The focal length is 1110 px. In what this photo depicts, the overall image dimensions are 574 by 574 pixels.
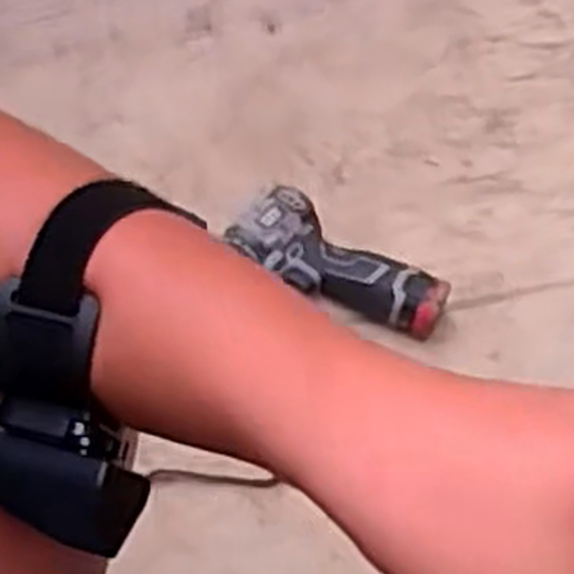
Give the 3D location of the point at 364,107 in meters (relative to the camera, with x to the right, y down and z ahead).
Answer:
(0.088, -0.207, 1.296)

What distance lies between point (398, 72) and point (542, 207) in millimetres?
252

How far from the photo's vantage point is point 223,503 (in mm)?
944

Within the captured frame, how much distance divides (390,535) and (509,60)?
1.110 meters

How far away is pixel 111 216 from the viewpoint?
35.9 centimetres

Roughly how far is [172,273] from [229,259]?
0.018 m

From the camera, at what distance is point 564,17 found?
1356mm

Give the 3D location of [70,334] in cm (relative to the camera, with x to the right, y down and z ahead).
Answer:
(-6.7, 1.5, 34.2)

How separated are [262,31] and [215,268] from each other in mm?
1025

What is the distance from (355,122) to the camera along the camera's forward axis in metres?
1.293

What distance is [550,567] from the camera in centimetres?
27.0

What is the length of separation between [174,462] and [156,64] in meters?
0.536

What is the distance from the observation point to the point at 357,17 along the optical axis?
4.589 ft

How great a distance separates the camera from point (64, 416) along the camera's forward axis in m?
0.361

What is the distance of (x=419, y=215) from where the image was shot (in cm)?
120.2

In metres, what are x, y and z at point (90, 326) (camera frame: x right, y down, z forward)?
(-0.061, 0.012, 0.342)

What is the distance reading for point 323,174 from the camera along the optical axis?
3.962 ft

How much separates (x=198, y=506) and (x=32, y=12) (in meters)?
0.703
